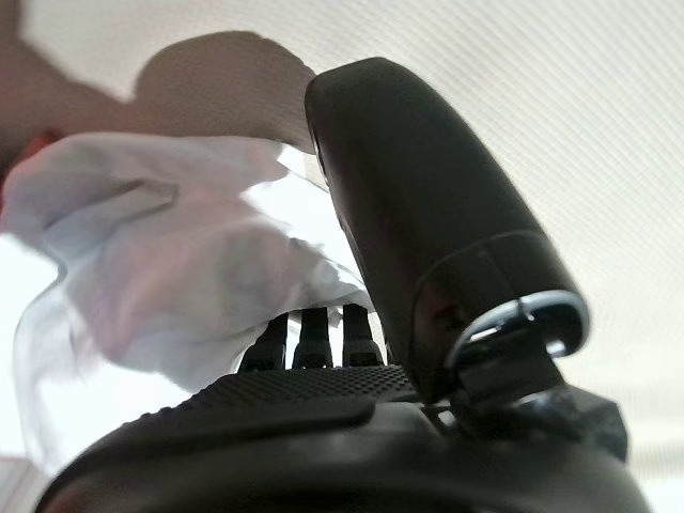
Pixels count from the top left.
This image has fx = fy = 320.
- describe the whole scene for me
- A black gripper reaches in from the bottom, with a large finger on the right and a textured pad with small prongs nearby. Crumpled white material lies on the left, partly in bright light. Behind it is a pale, finely textured surface with a brownish shadowed area at the upper left.
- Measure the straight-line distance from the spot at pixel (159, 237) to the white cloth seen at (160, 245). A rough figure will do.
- Looks like 3 millimeters.
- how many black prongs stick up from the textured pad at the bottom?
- There are three black prongs.
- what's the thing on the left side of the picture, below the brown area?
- It's a crumpled, thin white piece of fabric or similar sheet material.
